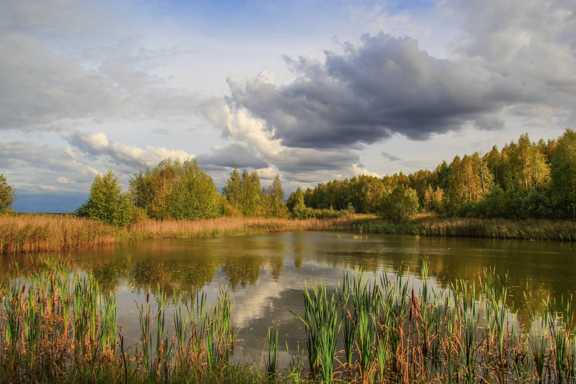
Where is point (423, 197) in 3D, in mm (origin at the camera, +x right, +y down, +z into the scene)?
(28063, 1143, 65750)

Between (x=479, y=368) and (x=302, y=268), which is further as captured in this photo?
(x=302, y=268)

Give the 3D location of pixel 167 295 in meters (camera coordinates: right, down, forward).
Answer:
(-2.80, 2.41, 7.39)

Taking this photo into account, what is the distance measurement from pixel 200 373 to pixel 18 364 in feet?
6.22

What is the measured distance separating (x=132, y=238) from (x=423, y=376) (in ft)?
75.1

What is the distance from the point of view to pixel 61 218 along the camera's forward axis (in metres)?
17.2

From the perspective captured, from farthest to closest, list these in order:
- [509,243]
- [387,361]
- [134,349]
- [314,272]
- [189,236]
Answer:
[189,236] → [509,243] → [314,272] → [134,349] → [387,361]

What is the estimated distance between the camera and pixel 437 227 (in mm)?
27172

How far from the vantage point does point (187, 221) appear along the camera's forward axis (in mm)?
28391

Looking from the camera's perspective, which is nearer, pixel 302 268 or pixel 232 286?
pixel 232 286

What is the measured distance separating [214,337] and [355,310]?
6.09ft

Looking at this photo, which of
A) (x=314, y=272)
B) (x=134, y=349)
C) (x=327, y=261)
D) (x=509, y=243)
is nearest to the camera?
(x=134, y=349)

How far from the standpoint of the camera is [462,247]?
17719 millimetres

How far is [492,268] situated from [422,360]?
9431 mm

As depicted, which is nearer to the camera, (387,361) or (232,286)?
(387,361)

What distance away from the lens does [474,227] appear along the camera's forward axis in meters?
24.8

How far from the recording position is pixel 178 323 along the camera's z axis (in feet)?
14.0

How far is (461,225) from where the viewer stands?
25531 millimetres

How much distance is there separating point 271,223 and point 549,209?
80.1ft

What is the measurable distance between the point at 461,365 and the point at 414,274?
22.6 feet

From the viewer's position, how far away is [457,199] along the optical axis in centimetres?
3428

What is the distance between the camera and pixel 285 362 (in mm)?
4180

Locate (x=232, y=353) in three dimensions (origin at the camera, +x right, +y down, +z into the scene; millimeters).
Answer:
(-720, 2114, 4156)
